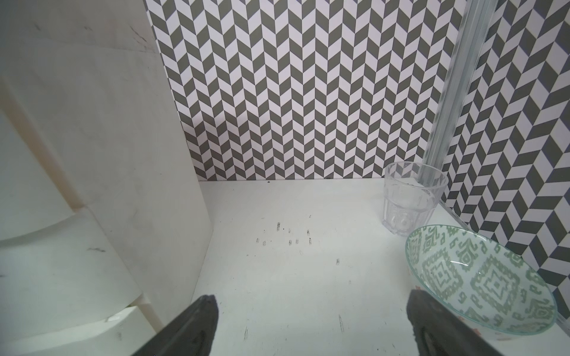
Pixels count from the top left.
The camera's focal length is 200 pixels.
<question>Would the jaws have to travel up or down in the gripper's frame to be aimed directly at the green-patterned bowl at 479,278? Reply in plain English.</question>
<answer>In the tool frame, pointing straight at the green-patterned bowl at 479,278 requires the gripper to move down.</answer>
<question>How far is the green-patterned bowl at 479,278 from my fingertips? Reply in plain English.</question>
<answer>Distance from the claw tips to the green-patterned bowl at 479,278 is estimated at 9.6 inches.</answer>
